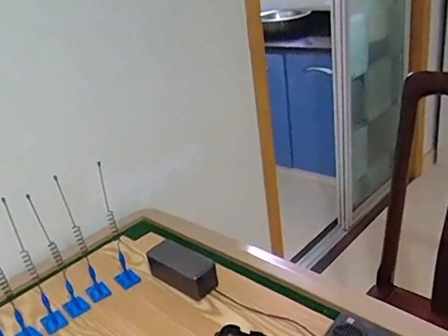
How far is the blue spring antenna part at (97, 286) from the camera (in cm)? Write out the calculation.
Edge pixels: (53, 178), (108, 296)
Real size ≈ 21.7 cm
Size in pixels = √((108 - 53)² + (296 - 178)²) = 130 px
Focal length ≈ 470 px
Distance = focal length × real size / size in pixels = 470 × 21.7 / 130 = 78.5 cm
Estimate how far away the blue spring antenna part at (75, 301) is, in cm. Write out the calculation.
Edge pixels: (25, 195), (88, 310)
Real size ≈ 20.8 cm
Size in pixels = √((88 - 25)² + (310 - 195)²) = 131 px
Distance = focal length × real size / size in pixels = 470 × 20.8 / 131 = 74.6 cm
